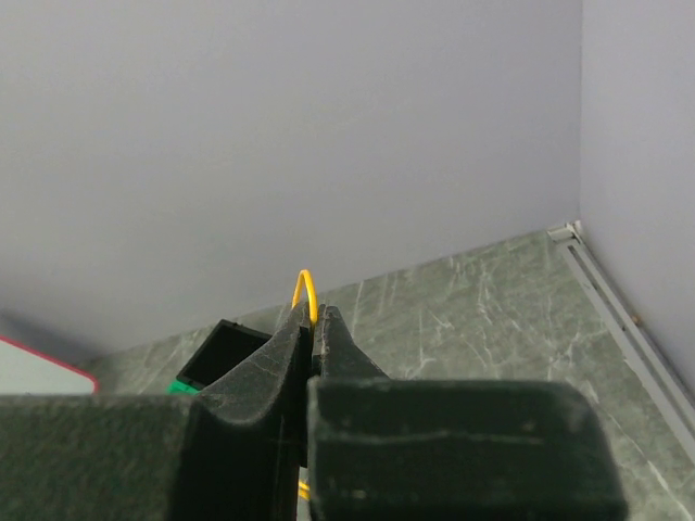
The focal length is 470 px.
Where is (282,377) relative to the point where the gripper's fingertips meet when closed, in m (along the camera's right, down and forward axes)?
(-0.003, 0.004, -0.062)

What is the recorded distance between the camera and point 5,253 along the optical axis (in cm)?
76.0

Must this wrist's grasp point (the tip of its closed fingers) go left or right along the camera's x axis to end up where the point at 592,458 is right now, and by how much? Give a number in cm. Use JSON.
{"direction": "right", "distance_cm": 2.6}

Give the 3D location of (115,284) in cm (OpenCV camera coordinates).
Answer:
(-41.0, 4.3, 82.1)

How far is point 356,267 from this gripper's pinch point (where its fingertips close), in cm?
68.6

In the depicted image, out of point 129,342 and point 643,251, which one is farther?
point 129,342

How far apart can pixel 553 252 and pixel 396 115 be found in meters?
0.34

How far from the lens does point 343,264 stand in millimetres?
828

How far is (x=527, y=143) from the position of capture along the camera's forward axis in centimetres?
69.6

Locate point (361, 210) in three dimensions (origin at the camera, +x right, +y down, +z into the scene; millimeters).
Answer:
(21, -81, 754)

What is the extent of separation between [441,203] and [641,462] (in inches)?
16.89

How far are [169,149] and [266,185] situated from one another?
146 millimetres

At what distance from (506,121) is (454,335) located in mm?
321

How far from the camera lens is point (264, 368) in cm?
9.1

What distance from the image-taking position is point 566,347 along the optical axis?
0.65m

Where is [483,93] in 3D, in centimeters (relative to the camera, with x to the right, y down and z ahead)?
(18.5, -22.6, 64.1)

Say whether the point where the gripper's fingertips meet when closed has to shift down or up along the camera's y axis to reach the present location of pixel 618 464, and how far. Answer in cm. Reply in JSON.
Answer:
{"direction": "down", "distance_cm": 21.0}

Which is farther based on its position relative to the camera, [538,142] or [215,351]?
[215,351]

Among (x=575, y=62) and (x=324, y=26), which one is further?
(x=575, y=62)

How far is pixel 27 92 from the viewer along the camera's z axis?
588 mm

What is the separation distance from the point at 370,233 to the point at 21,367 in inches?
24.63

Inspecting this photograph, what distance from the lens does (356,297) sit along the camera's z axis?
0.83 metres

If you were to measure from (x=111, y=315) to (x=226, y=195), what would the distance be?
14.15 inches

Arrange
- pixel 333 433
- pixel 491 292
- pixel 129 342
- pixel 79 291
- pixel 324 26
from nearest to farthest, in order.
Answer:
pixel 333 433 → pixel 324 26 → pixel 491 292 → pixel 79 291 → pixel 129 342

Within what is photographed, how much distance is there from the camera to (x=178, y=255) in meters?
0.79

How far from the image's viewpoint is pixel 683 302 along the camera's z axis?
54.8cm

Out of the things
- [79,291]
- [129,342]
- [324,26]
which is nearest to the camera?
[324,26]
